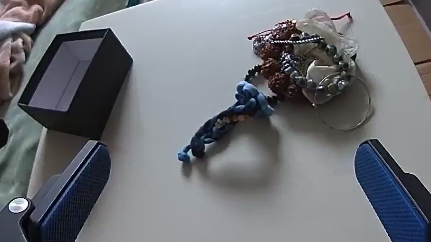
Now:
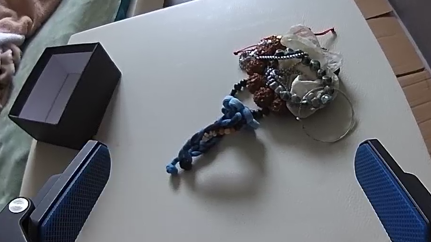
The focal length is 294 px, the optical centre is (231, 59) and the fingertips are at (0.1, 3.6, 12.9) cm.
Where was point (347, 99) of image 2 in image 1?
[364, 86]
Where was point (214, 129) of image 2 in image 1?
[227, 115]
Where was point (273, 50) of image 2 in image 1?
[289, 34]
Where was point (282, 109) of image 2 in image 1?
[297, 95]
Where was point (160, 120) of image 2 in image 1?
[173, 106]
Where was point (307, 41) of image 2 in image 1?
[323, 26]
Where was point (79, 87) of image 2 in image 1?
[89, 74]
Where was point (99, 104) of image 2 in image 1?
[110, 91]
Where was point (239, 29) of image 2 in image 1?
[254, 15]
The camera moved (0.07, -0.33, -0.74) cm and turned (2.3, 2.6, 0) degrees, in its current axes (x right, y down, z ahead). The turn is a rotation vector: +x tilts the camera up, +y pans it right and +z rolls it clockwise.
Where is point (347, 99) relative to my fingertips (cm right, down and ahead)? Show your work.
Same point in image 1: (364, 86)
Lens distortion: too large to triangulate
Estimated depth ≈ 25.2 cm
Right of the camera ≈ 10.7 cm
Down from the camera ≈ 3.7 cm
Offset = (right, down, depth) − fingertips = (10.7, 3.7, 25.2) − (0.1, 3.6, 12.9) = (10.6, 0.1, 12.3) cm
Between the fingers? no
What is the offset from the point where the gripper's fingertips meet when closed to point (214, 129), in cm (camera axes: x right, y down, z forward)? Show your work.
Same point in image 1: (227, 115)
Lens distortion: small
With the camera's turn undone = (227, 115) rotated by (-2.3, -2.6, 0) degrees = (214, 127)
Parallax in y = 127 − 129 = -2 px, too small to triangulate
Estimated depth ≈ 24.0 cm
Right of the camera = (x − centre x) × depth / focal length = (214 − 231) × 24.0 / 294 = -1.4 cm
Down from the camera = (y − centre y) × depth / focal length = (129 − 59) × 24.0 / 294 = 5.7 cm
Offset = (right, down, depth) − fingertips = (-1.4, 5.7, 24.0) − (0.1, 3.6, 12.9) = (-1.5, 2.1, 11.1) cm
Between the fingers? no
